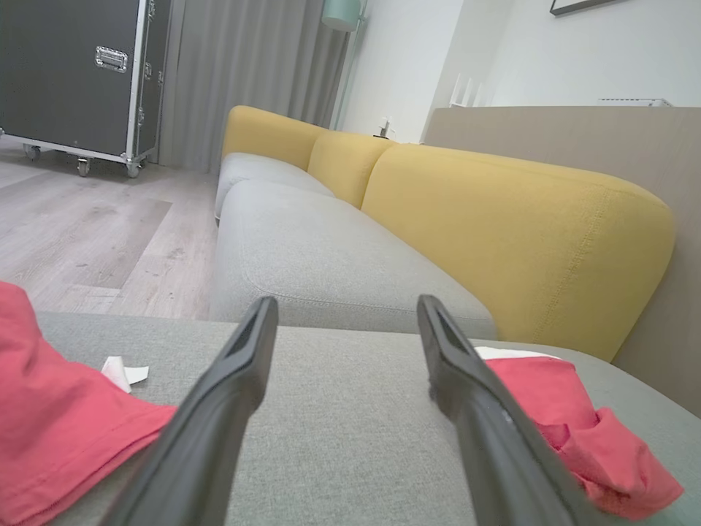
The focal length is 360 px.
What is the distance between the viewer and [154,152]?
120.75 inches

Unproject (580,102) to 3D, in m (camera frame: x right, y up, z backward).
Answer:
(0.871, 0.609, -1.367)

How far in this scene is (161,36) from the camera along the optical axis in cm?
243.1

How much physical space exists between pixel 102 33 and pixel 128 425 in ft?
8.129

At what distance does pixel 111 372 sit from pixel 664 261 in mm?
996

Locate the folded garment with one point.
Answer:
(571,424)

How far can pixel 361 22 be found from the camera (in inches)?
118.88

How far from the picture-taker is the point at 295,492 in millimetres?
203

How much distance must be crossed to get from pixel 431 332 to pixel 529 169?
3.042ft

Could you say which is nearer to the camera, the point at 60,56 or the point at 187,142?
the point at 60,56

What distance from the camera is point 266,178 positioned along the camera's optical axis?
163.6 cm

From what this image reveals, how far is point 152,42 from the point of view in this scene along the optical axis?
7.231 feet

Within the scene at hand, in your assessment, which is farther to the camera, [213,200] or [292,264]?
[213,200]

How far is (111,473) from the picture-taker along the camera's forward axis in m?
0.180

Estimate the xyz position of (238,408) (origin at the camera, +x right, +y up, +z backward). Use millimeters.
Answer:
(-23, -30, -71)

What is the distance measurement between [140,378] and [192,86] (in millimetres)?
3428

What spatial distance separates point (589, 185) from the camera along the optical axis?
72.2cm

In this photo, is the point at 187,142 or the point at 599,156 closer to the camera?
the point at 599,156

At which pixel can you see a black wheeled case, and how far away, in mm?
[68,73], 1903 mm
